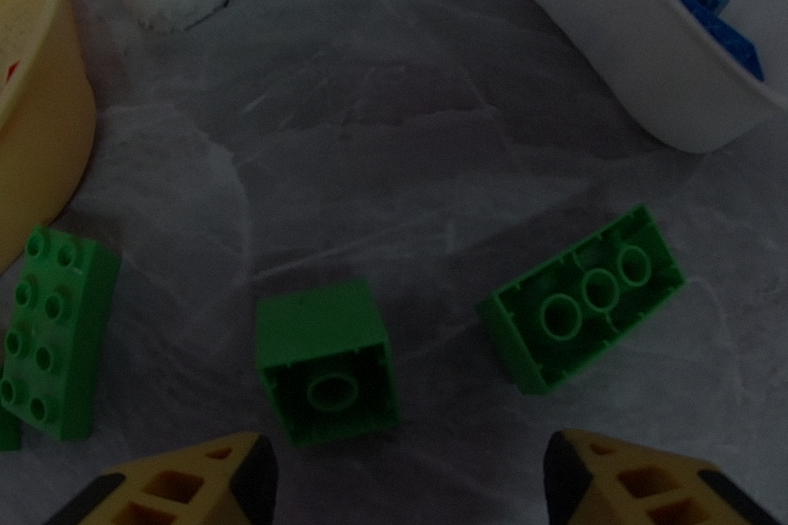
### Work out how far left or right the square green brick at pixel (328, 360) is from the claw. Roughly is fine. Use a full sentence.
The sideways correction needed to align the end effector with the square green brick at pixel (328, 360) is 2 centimeters left.

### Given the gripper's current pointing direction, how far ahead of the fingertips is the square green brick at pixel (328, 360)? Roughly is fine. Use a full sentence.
For the fingertips to be even with the square green brick at pixel (328, 360), the arm must advance 2 centimeters.

